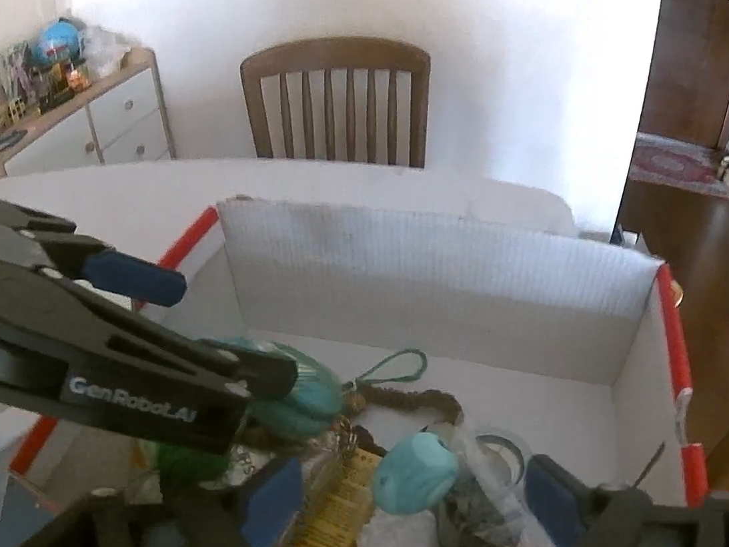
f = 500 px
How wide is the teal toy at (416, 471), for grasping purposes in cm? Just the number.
3.9
